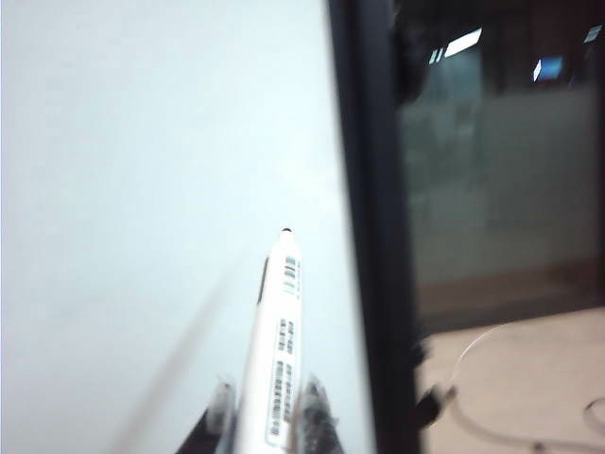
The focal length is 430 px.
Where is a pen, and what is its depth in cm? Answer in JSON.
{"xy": [276, 341], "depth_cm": 10.8}
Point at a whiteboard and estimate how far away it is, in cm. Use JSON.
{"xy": [143, 189], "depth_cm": 26.8}
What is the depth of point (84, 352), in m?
0.282
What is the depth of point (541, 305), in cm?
259.7
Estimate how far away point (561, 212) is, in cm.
255.5
